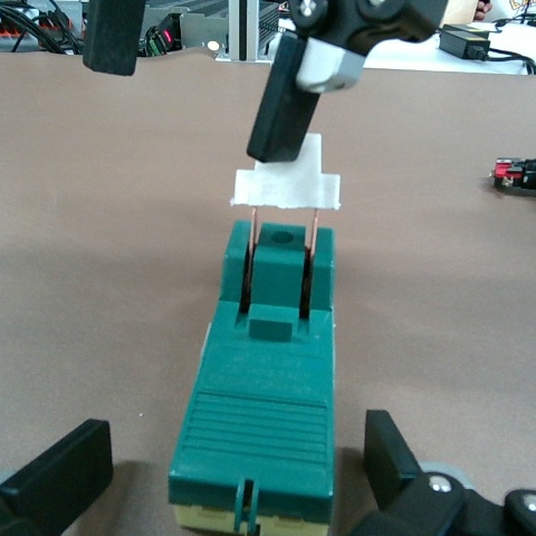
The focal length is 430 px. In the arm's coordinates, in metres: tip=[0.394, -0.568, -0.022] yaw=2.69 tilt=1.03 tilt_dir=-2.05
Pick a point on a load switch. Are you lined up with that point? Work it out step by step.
Load switch: at (261, 381)
Where the gripper would land if it went straight down: (237, 436)
Offset right in the image ~ 0.008 m
Offset up in the image ~ -0.008 m (measured in the arm's xy plane; from this camera angle, the point appears above the landing spot)
Image right, in the arm's axes = (cos(yaw), sin(yaw)) = (cos(2.69), sin(2.69)) = (-0.900, 0.436)
Image up, in the arm's axes = (-sin(yaw), cos(yaw)) = (-0.436, -0.900)
Move = offset right * image right + offset up * image up = 0.008 * (-0.900, 0.436) + (-0.008) * (-0.436, -0.900) = (-0.004, 0.011) m
Target = tip + move = (0.394, -0.568) + (-0.004, 0.011) = (0.390, -0.557) m
Length of the move = sqrt((-0.004)**2 + 0.011**2) = 0.012 m
Lined up (within 0.02 m)? 0.012 < 0.02, so yes
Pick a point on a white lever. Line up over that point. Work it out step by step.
White lever: at (287, 184)
Where the gripper would land if it went straight down: (237, 436)
Offset right in the image ~ 0.017 m
Offset up in the image ~ 0.056 m
Image right, in the arm's axes = (cos(yaw), sin(yaw)) = (cos(2.69), sin(2.69)) = (-0.900, 0.436)
Image up, in the arm's axes = (-sin(yaw), cos(yaw)) = (-0.436, -0.900)
Move = offset right * image right + offset up * image up = 0.017 * (-0.900, 0.436) + 0.056 * (-0.436, -0.900) = (-0.040, -0.043) m
Target = tip + move = (0.394, -0.568) + (-0.040, -0.043) = (0.354, -0.611) m
Length of the move = sqrt((-0.040)**2 + (-0.043)**2) = 0.059 m
Lined up already (within 0.02 m)? 0.059 >= 0.02, so no
